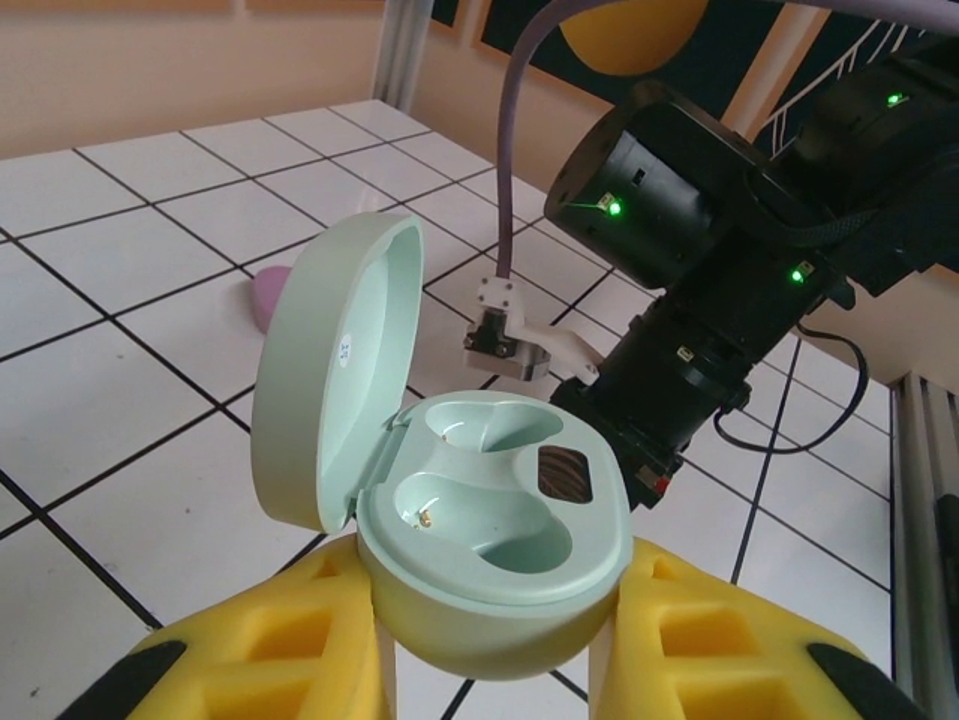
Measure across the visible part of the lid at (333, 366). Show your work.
Real size ≈ 4.7 cm
Endpoints: (298, 524), (369, 213)
Size in the image = √((369 − 298)² + (524 − 213)²) = 319 px
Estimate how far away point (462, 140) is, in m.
0.805
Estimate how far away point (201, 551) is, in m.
0.278
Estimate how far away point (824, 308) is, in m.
0.671
